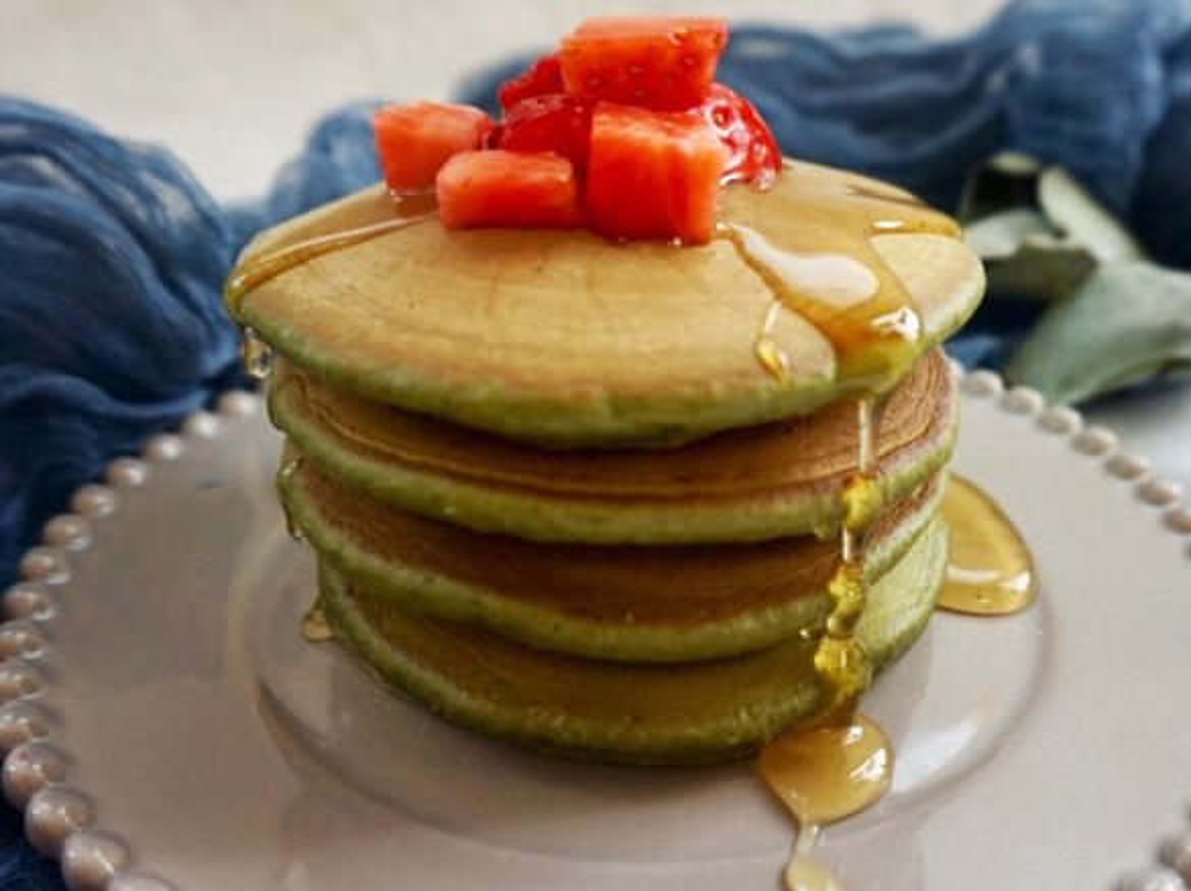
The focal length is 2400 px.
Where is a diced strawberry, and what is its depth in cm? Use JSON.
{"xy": [644, 60], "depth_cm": 35.6}
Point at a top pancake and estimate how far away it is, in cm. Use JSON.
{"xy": [599, 316], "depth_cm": 32.9}
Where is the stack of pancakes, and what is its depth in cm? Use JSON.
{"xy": [593, 470], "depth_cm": 32.8}
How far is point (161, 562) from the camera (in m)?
0.38
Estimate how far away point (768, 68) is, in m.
0.55
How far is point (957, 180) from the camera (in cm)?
55.3
